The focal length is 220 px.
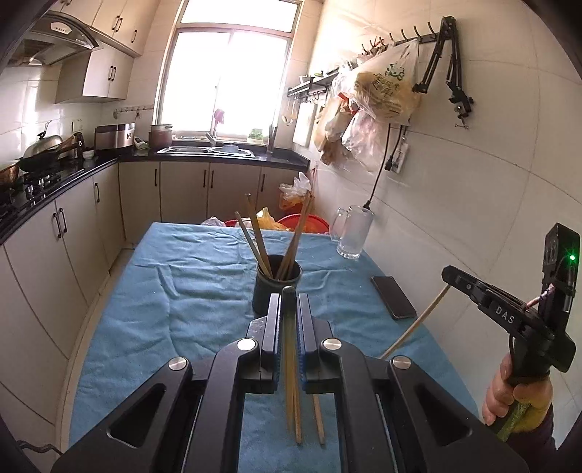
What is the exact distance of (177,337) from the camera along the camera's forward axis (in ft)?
1.055

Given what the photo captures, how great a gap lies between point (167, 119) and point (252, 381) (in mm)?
2325

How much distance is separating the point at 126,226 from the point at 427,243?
6.430ft

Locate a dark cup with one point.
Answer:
(278, 291)

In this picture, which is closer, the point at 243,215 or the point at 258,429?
the point at 258,429

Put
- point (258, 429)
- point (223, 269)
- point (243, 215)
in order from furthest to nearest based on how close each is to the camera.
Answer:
point (243, 215) → point (223, 269) → point (258, 429)

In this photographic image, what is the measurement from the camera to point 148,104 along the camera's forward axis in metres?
1.442

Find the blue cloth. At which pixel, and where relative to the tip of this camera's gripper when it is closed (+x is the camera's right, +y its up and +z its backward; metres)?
[182, 291], offset (-0.221, -0.067, -0.288)

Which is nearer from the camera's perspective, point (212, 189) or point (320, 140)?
point (320, 140)

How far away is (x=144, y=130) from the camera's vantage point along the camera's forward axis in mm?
1549

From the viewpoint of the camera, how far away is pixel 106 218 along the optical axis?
115.6cm

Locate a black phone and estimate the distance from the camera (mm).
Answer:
[394,297], 535 mm

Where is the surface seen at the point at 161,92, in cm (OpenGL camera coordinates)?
(-119.5, 140.1, -148.6)

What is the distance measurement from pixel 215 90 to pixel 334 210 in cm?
160.9

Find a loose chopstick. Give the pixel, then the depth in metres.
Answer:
(319, 422), 0.243 metres

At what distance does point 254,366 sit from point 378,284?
1.875 feet

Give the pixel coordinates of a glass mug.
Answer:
(355, 233)

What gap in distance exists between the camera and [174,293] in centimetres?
40.8

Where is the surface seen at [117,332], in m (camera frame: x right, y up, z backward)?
(-0.300, -0.157, -0.281)

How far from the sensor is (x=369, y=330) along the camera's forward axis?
16.92 inches

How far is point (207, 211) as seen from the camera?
1.593 m

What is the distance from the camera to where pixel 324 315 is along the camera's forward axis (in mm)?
451
